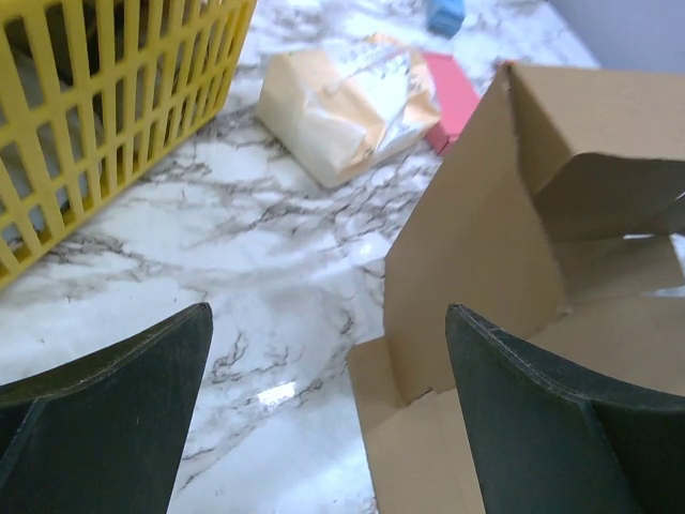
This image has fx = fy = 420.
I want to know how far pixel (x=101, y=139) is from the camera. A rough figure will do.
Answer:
It's roughly 22 cm from the lens.
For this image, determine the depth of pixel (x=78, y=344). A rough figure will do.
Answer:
Roughly 24 cm.
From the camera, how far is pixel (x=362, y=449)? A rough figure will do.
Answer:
Around 26 cm.
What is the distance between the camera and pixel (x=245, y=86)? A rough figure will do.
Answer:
Depth: 38 cm.
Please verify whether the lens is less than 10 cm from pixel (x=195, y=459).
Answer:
Nope.
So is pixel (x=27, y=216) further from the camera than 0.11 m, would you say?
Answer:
Yep.
